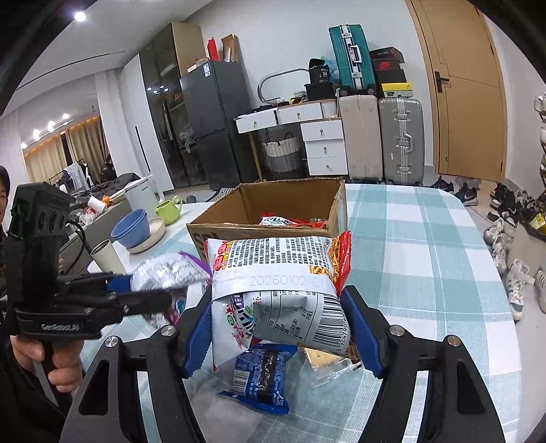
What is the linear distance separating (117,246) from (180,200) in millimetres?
422

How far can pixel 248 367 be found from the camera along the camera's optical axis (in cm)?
17.6

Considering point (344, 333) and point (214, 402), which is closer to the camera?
point (344, 333)

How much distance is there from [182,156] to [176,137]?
0.298 metres

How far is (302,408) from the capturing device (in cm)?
14.6

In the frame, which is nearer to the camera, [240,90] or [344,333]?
[344,333]

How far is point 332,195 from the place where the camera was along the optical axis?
1.171 feet

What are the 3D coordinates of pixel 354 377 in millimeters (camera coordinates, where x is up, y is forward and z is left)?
(-161, 162, -83)

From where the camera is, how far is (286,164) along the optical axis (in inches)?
81.86

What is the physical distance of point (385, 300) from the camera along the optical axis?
9.40 inches

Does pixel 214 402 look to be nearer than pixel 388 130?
Yes

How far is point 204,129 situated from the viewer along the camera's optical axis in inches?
84.87

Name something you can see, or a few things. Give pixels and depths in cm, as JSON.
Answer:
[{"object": "blue wrapped snack", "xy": [262, 378], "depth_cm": 16.3}, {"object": "cup", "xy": [104, 256], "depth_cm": 52.6}, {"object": "green mug", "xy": [169, 210], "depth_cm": 89.5}, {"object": "teal checked cloth", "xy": [427, 246], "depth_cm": 30.1}]

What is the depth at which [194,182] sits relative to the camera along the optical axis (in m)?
2.847

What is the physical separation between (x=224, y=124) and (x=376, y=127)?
4.835 feet

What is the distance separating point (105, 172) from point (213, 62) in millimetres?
2957

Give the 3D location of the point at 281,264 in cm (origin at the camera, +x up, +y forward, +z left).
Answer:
(-2.1, 10.2, -0.4)

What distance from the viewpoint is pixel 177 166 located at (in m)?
2.835
